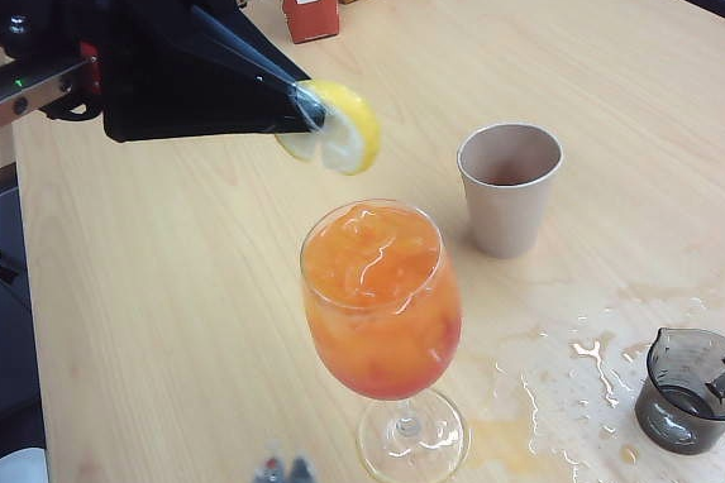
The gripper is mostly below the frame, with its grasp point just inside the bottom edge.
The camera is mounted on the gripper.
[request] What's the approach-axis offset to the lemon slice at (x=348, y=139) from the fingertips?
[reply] 154 mm
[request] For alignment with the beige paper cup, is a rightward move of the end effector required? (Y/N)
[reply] Y
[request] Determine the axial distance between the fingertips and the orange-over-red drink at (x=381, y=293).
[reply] 134 mm
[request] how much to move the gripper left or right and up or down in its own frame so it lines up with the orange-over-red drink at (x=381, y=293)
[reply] right: 23 mm / down: 63 mm
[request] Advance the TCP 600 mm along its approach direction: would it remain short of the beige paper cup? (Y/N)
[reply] N
